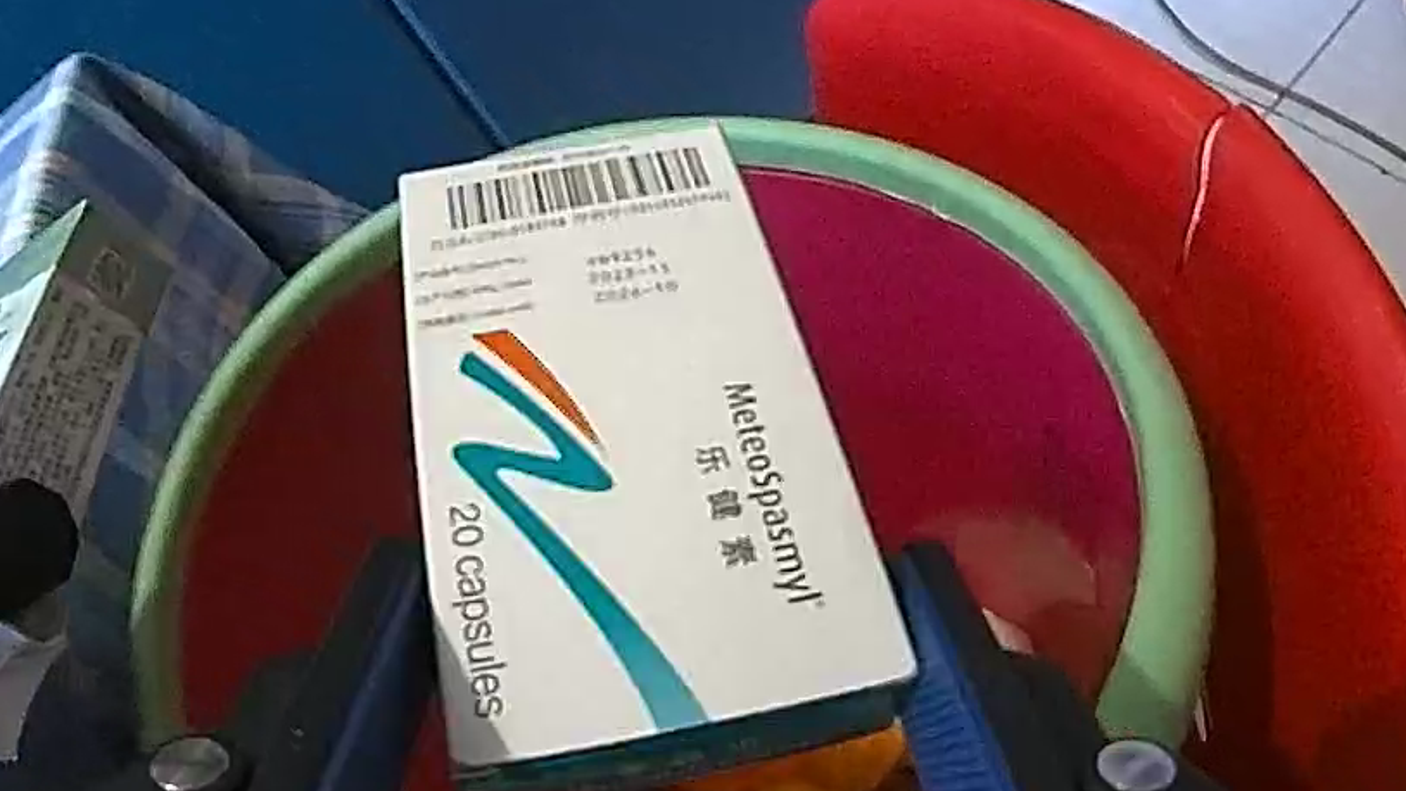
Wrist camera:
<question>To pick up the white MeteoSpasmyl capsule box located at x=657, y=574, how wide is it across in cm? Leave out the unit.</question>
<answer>4.8</answer>
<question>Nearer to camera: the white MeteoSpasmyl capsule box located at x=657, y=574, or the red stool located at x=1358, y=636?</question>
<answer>white MeteoSpasmyl capsule box</answer>
